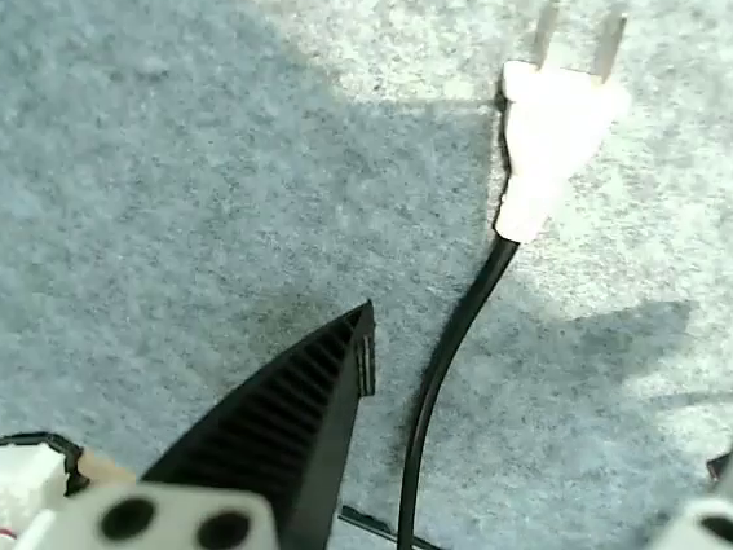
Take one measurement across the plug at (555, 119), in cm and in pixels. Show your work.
Physical span ≈ 2.2 cm
Endpoints: (505, 118), (610, 122)
Span in pixels = √((610 - 505)² + (122 - 118)²) = 105 px
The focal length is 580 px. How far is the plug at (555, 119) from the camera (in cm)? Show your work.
Depth = focal length × physical span / span in pixels = 580 × 2.2 / 105 = 12.2 cm
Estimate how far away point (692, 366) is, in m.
0.16
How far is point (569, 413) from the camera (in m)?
0.17
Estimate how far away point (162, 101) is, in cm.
13.6
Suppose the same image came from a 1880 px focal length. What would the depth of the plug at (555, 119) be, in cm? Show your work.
Depth = focal length × physical span / span in pixels = 1880 × 2.2 / 105 = 39.4 cm
